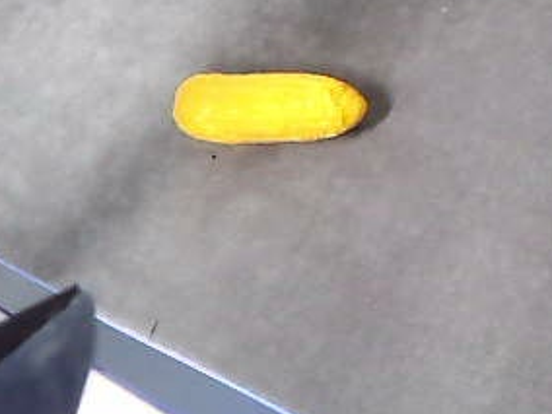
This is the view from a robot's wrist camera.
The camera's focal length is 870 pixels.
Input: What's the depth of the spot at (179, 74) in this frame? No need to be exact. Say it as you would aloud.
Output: Sixty-two centimetres
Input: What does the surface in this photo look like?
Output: It is a mostly plain, mottled grey surface.
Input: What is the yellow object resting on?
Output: On the grey surface
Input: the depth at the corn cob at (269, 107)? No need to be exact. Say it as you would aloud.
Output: Fifty centimetres
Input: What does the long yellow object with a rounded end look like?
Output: A corn cob
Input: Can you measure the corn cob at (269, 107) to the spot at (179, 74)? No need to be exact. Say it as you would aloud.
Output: Thirteen centimetres
